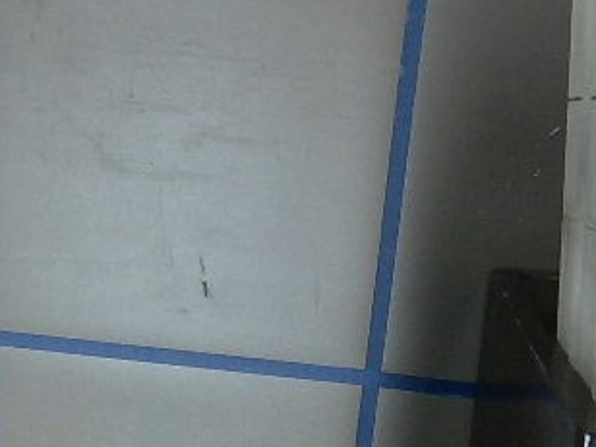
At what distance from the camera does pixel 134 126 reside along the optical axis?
50.4 centimetres

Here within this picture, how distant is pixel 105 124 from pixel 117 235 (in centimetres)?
6.3

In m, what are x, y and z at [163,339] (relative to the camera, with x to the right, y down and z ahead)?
(-0.079, 0.068, 0.529)

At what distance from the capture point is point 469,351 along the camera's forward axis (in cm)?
51.7

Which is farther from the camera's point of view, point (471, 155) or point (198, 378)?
point (198, 378)

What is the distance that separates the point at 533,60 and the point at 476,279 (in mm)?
122

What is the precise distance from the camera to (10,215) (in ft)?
1.706

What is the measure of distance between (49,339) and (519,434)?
0.283m

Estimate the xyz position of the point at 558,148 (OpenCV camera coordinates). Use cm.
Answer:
(14.0, -4.0, 49.1)

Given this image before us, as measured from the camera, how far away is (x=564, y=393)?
1.089 ft

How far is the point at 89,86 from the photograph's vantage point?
1.644 feet

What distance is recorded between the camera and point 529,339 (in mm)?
392

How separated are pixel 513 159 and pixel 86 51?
24.0 cm

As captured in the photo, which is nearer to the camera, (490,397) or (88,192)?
(490,397)

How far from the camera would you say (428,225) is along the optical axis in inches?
19.85

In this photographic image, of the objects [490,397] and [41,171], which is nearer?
[490,397]

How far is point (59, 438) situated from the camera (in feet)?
1.795

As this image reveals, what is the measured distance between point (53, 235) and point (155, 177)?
0.232 ft

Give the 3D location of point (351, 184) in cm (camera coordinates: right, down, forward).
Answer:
(2.9, -2.1, 50.2)

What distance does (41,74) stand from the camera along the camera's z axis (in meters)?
0.502
